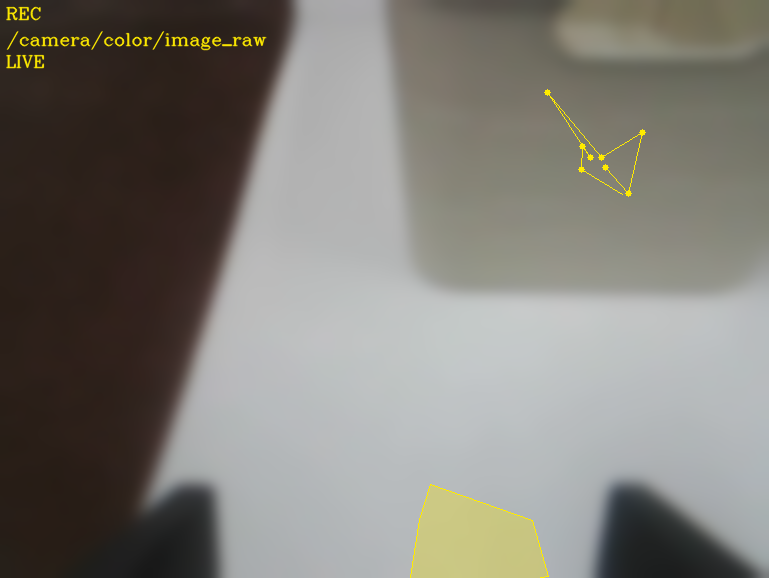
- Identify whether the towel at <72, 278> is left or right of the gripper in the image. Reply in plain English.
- With respect to the fingers, the towel at <72, 278> is located on the left.
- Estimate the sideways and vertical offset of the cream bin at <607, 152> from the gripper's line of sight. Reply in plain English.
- The alignment correction needed for the cream bin at <607, 152> in the end effector's frame is 0.103 m right and 0.025 m up.
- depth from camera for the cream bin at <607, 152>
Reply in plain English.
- The camera's distance to the cream bin at <607, 152> comes out to 0.374 m.
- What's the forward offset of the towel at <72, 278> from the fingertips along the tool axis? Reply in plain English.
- The towel at <72, 278> lies ahead of the gripper tips, along the gripper axis, by 0.362 m.
